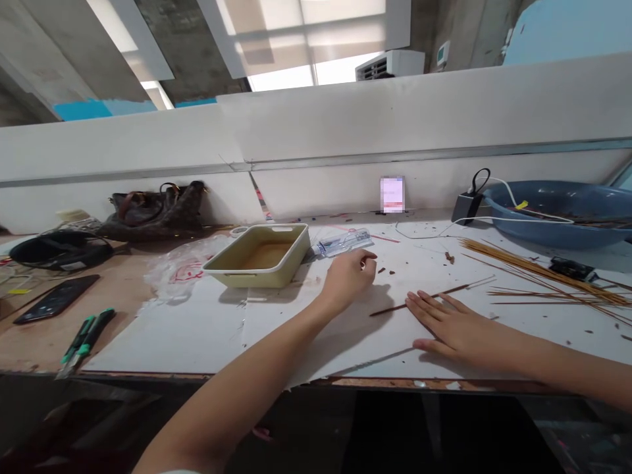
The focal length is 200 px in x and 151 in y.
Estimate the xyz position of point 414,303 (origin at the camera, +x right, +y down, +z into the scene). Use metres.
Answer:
(0.191, 0.172, 0.369)

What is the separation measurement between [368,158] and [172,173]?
0.725 meters

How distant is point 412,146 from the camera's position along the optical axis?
1.953ft

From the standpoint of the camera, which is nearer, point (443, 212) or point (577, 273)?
point (577, 273)

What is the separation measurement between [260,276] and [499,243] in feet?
2.164

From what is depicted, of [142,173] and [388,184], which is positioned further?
[142,173]

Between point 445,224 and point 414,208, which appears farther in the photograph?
point 414,208

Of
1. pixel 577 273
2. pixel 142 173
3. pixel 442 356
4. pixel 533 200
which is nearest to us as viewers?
pixel 442 356

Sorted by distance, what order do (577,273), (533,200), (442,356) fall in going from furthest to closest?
(533,200)
(577,273)
(442,356)

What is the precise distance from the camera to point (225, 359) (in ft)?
1.244

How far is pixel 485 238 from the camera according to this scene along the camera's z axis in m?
0.551

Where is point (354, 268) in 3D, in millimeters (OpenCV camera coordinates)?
(68, 74, 350)

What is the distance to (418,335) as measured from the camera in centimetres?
33.1

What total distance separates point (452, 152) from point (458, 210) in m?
0.243

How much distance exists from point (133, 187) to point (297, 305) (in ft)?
3.332

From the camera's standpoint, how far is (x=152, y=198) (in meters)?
0.944

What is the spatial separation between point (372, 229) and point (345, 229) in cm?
9.9

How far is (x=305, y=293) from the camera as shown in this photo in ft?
1.545

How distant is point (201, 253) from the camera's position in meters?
0.613

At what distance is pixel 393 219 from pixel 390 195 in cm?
11.6

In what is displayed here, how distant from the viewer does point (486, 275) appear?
0.418 meters

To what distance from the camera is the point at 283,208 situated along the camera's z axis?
865 mm

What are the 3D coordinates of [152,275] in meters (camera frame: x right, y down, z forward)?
(-0.413, 0.133, 0.596)
